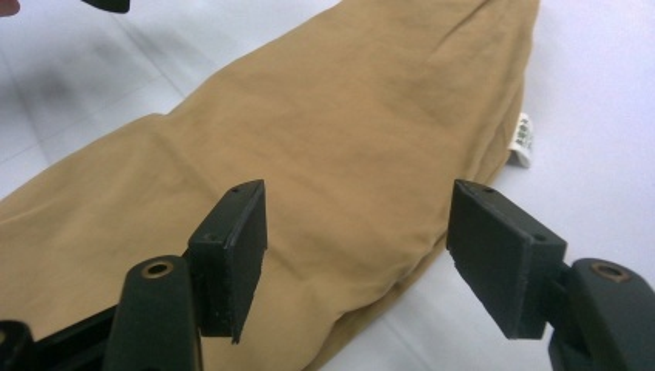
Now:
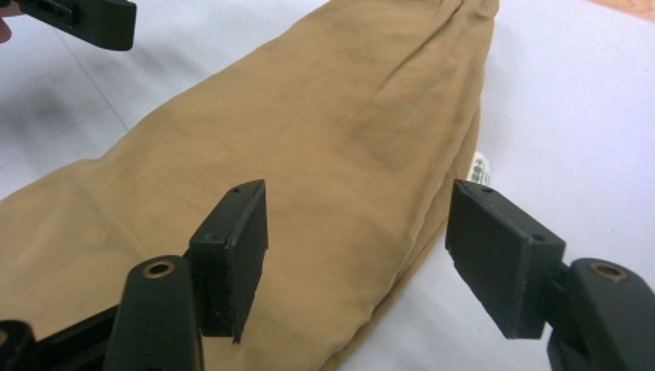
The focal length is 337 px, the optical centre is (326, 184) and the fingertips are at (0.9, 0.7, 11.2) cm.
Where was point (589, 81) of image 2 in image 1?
[627, 54]
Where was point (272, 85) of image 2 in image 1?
[330, 49]
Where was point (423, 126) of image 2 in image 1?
[474, 85]
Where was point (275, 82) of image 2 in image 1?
[333, 46]
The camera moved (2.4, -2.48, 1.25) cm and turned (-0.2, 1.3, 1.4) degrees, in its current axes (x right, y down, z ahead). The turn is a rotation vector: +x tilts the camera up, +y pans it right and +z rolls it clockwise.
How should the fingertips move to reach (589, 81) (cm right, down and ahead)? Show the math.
In image 1: (627, 54)
Lens distortion: small
With the camera's turn undone = (627, 54) rotated by (0.2, -1.3, -1.4) degrees = (611, 48)
Disparity in y = 48 − 81 = -33 px
Pixels from centre = 48 − 184 = -136 px
Depth = (focal length × move down − pixels from centre × move ahead) / disparity = (337 × (-2.48) − (-136) × 1.25) / (-33) = (-835.76 − (-170)) / (-33) = -665.76 / (-33) = 20.2 cm
Right of the camera ≈ 15.9 cm
Down from the camera ≈ -6.3 cm
Offset = (right, down, depth) − fingertips = (15.9, -6.3, 20.2) − (0.9, 0.7, 11.2) = (15.0, -7.0, 9.0) cm
If I closed now, would that point be between the fingertips? no
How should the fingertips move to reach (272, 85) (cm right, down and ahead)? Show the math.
In image 1: (330, 49)
Lens distortion: small
With the camera's turn undone = (330, 49) rotated by (0.2, -1.3, -1.4) degrees = (319, 48)
Disparity in x = 319 − 272 = 47 px
Pixels from centre = 319 − 326 = -7 px
Depth = (focal length × move right − pixels from centre × move ahead) / disparity = (337 × 2.4 − (-7) × 1.25) / 47 = (808.8 − (-8.75)) / 47 = 817.55 / 47 = 17.4 cm
Right of the camera = (x − centre x) × depth / focal length = (272 − 326) × 17.4 / 337 = -2.8 cm
Down from the camera = (y − centre y) × depth / focal length = (85 − 184) × 17.4 / 337 = -5.1 cm
Offset = (right, down, depth) − fingertips = (-2.8, -5.1, 17.4) − (0.9, 0.7, 11.2) = (-3.7, -5.8, 6.2) cm
If I closed now, would that point be between the fingertips? no
